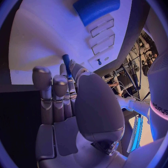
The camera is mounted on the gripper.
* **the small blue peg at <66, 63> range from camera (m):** 0.119
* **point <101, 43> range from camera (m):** 0.120
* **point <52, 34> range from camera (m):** 0.071
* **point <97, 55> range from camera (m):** 0.189
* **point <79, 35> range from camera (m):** 0.098
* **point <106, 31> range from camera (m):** 0.092
